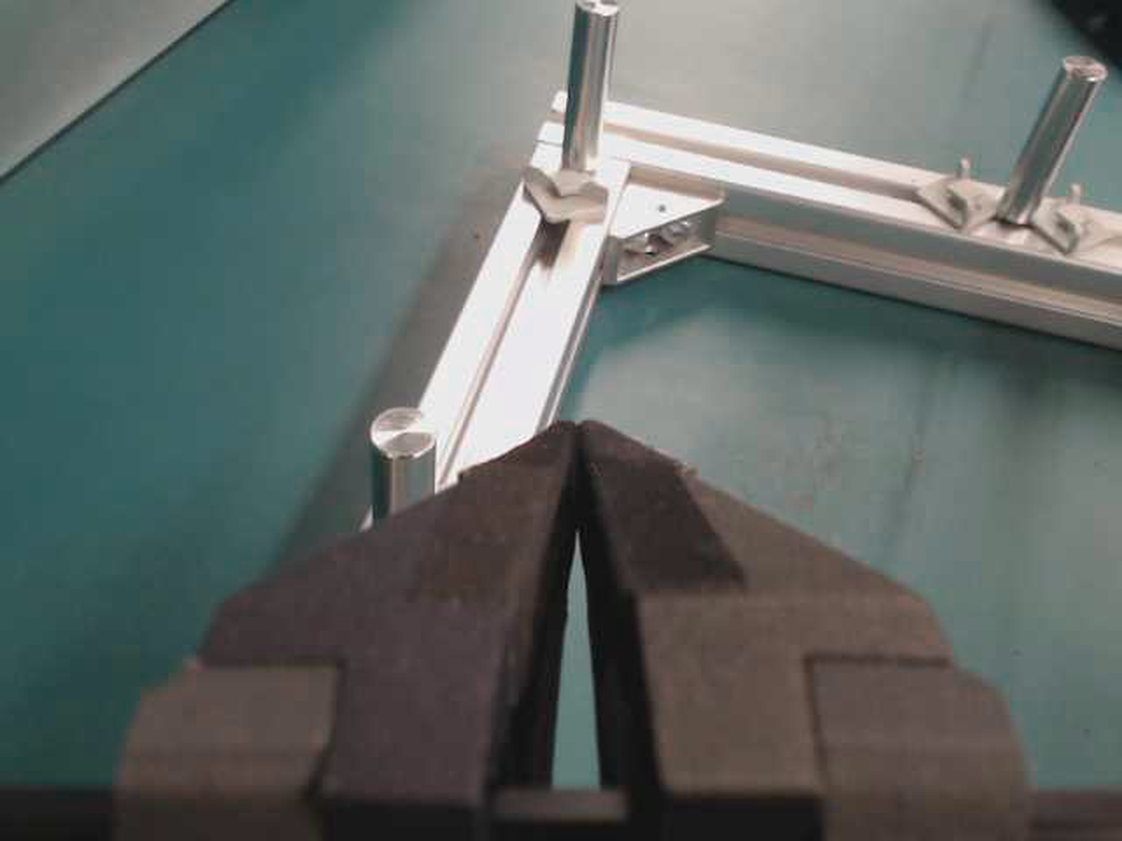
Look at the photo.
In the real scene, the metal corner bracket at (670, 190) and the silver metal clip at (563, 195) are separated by 4.1 cm, point to point.
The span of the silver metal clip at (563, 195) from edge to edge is 2.3 cm.
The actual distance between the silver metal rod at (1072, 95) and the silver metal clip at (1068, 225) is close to 4.9 cm.
